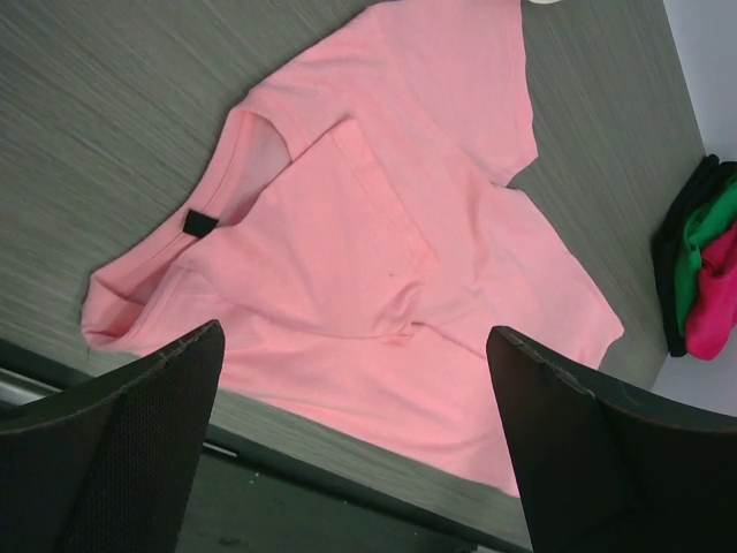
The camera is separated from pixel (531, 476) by 0.112 metres.
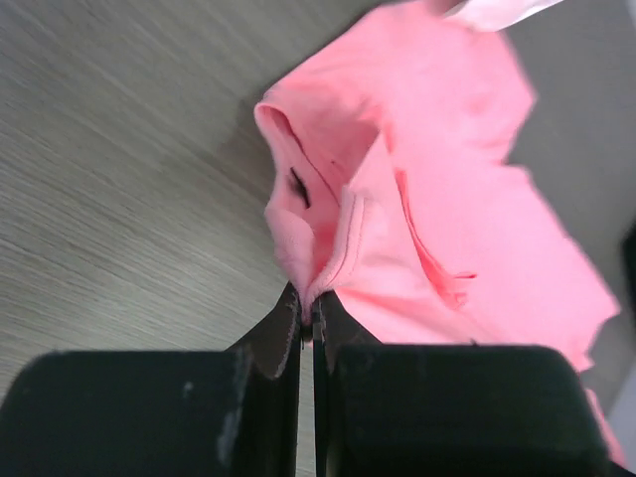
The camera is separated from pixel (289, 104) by 0.279 metres.
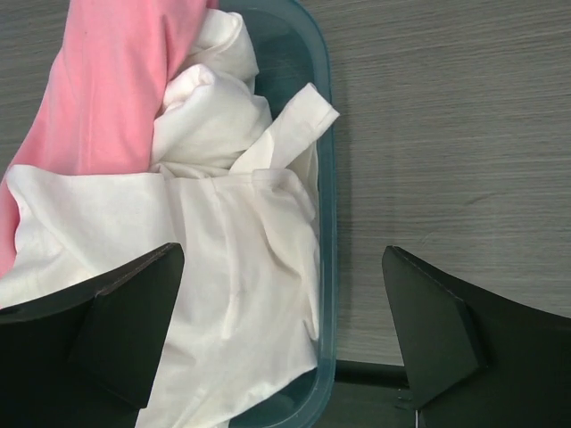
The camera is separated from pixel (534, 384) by 0.061 metres.
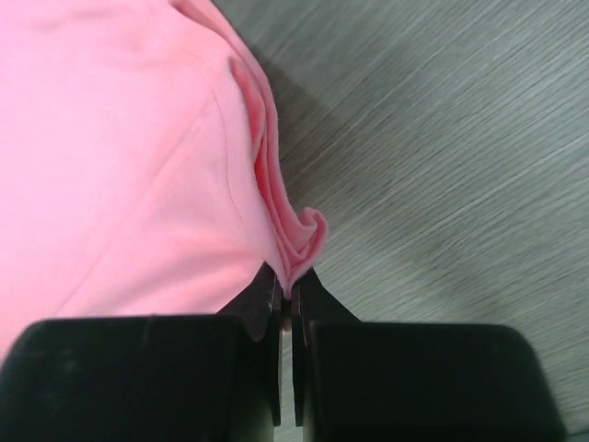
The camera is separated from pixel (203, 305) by 0.244 metres.
